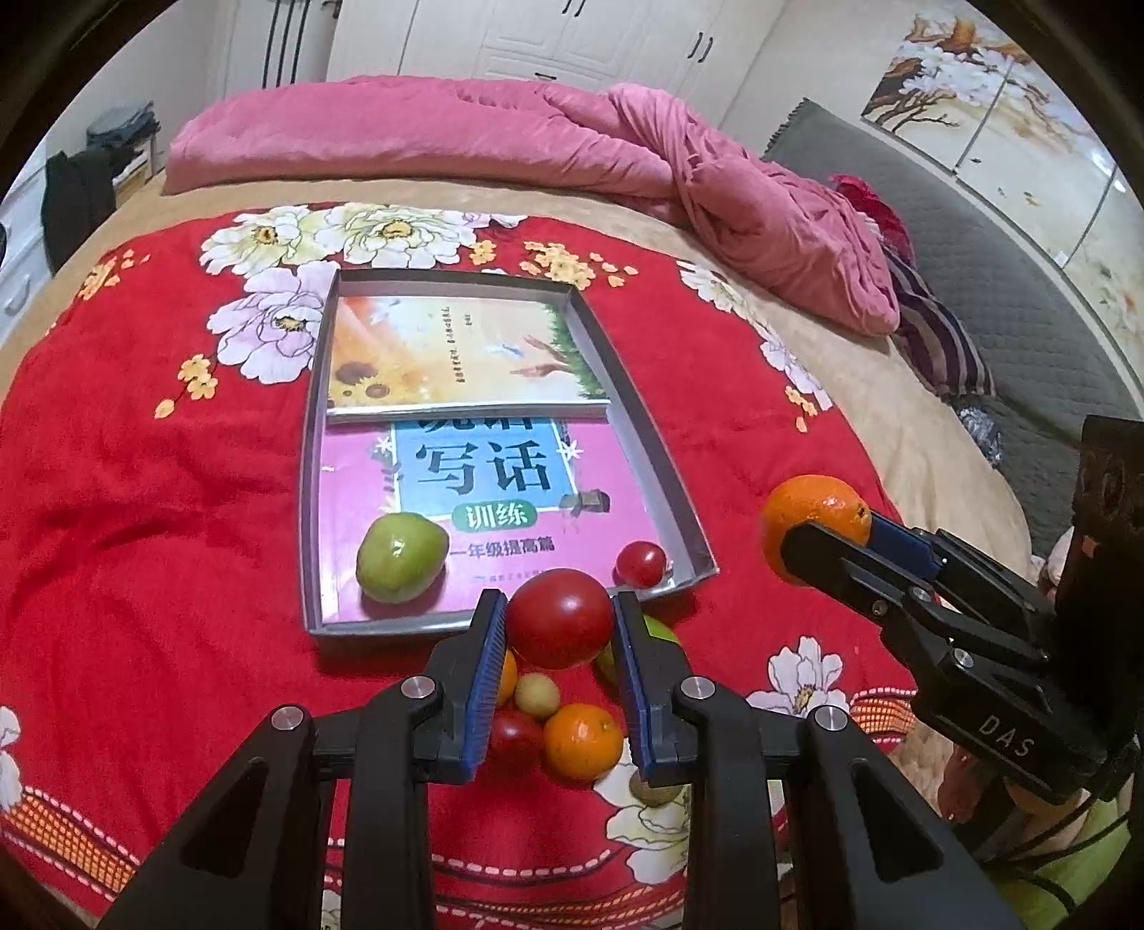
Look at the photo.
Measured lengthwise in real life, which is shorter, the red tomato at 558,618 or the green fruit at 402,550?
red tomato
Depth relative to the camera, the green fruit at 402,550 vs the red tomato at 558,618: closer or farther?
farther
